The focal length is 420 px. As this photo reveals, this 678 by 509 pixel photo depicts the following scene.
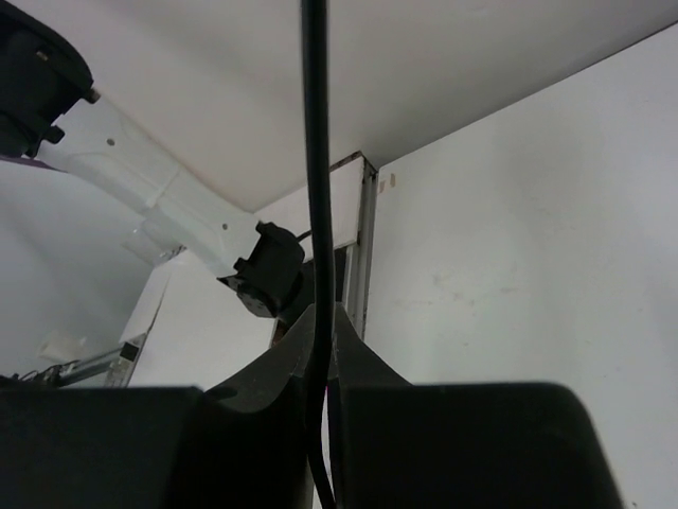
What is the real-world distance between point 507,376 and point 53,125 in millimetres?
418

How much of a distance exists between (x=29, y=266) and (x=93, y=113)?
0.930 metres

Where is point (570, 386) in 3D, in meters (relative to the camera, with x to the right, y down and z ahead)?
(0.172, 0.097, 0.311)

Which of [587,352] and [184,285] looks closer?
[587,352]

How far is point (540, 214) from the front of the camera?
41.6 centimetres

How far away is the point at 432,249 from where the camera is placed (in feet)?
1.579

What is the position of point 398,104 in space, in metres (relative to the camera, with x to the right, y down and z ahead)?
(0.090, -0.238, 0.651)

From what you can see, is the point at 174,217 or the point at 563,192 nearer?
the point at 174,217

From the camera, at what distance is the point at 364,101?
0.651 metres

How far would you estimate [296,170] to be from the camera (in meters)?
0.754

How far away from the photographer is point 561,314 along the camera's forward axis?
34.6 centimetres

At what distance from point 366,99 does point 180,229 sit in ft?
1.271

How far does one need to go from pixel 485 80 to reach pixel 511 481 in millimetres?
671

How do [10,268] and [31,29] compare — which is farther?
[10,268]

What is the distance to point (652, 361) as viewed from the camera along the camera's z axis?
0.289 metres

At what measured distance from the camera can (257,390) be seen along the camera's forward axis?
2.90 inches

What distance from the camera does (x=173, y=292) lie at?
86.5 cm
